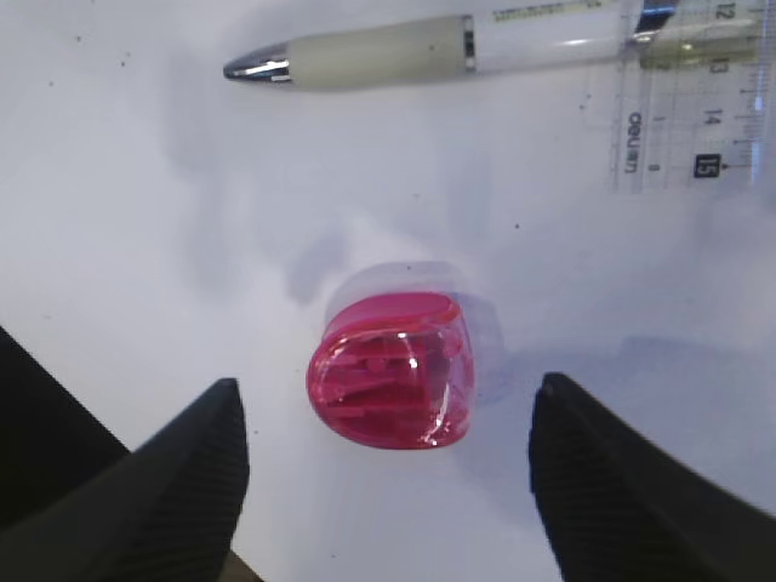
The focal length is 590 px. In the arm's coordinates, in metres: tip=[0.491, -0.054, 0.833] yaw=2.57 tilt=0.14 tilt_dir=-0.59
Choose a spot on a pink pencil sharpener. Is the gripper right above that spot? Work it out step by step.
Pink pencil sharpener: pixel (395, 369)
Where the gripper would land: (395, 339)
Error right in the picture ≈ 0.000 m
Error up in the picture ≈ -0.008 m
Picture right, in the arm's axes = (cos(yaw), sin(yaw)) = (cos(2.57), sin(2.57)) = (-0.841, 0.541)
Picture up, in the arm's axes = (-sin(yaw), cos(yaw)) = (-0.541, -0.841)
Move = error right × picture right + error up × picture up = 0.000 × (-0.841, 0.541) + (-0.008) × (-0.541, -0.841) = (0.004, 0.007) m
New position = tip + move = (0.491, -0.054) + (0.004, 0.007) = (0.495, -0.047) m
Distance to move = √(0.004² + 0.007²) = 0.008 m
Lined up (within 0.02 m)? 0.008 < 0.02, so yes
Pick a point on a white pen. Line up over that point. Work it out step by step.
White pen: pixel (426, 49)
Where the gripper would land: (395, 339)
Error right in the picture ≈ 0.005 m
Error up in the picture ≈ 0.063 m
Picture right, in the arm's axes = (cos(yaw), sin(yaw)) = (cos(2.57), sin(2.57)) = (-0.841, 0.541)
Picture up, in the arm's axes = (-sin(yaw), cos(yaw)) = (-0.541, -0.841)
Move = error right × picture right + error up × picture up = 0.005 × (-0.841, 0.541) + 0.063 × (-0.541, -0.841) = (-0.038, -0.050) m
New position = tip + move = (0.491, -0.054) + (-0.038, -0.050) = (0.453, -0.104) m
Distance to move = √((-0.038)² + (-0.050)²) = 0.063 m
Already lined up (within 0.02 m)? 0.063 ≥ 0.02, so no
